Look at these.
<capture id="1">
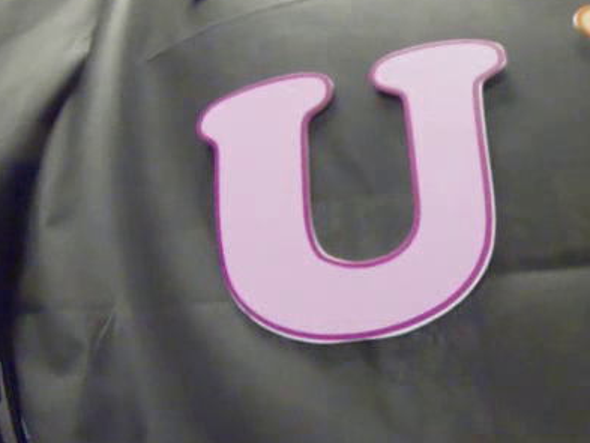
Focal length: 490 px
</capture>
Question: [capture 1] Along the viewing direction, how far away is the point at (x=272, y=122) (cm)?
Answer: 47.9 cm

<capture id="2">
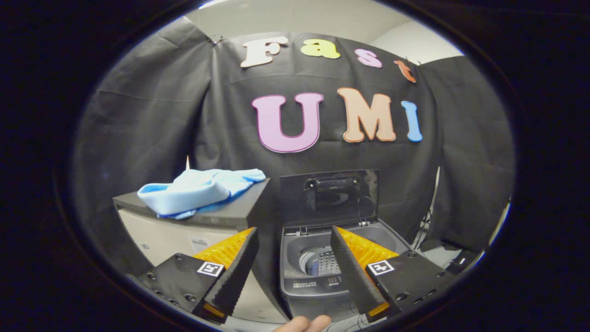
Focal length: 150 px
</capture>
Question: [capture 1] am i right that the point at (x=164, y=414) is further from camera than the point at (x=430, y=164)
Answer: yes

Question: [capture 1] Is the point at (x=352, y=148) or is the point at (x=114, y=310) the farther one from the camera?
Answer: the point at (x=114, y=310)

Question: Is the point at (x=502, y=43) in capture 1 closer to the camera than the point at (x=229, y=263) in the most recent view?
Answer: no

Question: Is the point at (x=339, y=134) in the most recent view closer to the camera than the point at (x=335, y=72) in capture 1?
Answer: no

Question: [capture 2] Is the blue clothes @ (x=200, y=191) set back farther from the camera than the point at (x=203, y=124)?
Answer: no

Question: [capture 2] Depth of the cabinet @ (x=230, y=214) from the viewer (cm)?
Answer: 15.6 cm

